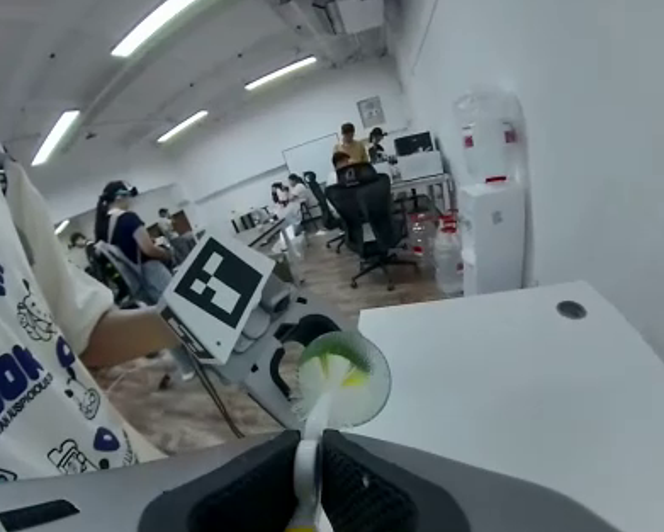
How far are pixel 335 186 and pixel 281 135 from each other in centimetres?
383.7

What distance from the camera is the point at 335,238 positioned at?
409.0cm

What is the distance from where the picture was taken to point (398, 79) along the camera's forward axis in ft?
14.409

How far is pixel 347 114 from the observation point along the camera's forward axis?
480.8 centimetres

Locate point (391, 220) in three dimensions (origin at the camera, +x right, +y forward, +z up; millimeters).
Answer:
(478, 2072, 373)

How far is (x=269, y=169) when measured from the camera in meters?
5.367

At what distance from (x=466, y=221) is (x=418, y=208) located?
2971 mm

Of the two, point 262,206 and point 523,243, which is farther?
point 262,206

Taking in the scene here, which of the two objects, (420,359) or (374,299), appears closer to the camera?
(420,359)

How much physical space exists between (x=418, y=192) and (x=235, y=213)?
401.8 centimetres

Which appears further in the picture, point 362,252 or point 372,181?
point 362,252

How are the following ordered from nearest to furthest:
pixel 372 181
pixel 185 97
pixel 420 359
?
pixel 420 359 → pixel 372 181 → pixel 185 97

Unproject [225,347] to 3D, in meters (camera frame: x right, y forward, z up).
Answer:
(-0.075, 0.163, -0.056)

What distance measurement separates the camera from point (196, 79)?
11.998ft

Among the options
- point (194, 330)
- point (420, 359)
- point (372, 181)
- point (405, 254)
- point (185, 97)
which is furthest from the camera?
point (185, 97)

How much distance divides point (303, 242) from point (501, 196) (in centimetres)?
315.3

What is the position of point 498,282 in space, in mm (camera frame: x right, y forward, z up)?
(941, 1334, -72)

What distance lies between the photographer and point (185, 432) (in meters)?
1.323

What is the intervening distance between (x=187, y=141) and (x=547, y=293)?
262.50 inches

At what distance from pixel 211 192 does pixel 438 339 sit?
246.17 inches

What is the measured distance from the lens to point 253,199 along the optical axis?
18.499ft

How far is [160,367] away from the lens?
2.098 meters

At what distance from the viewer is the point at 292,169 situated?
5331 millimetres
